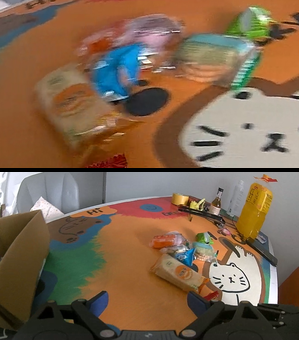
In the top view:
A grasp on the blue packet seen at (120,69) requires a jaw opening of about 0.035 metres.
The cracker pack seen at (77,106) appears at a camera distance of 0.212 metres.
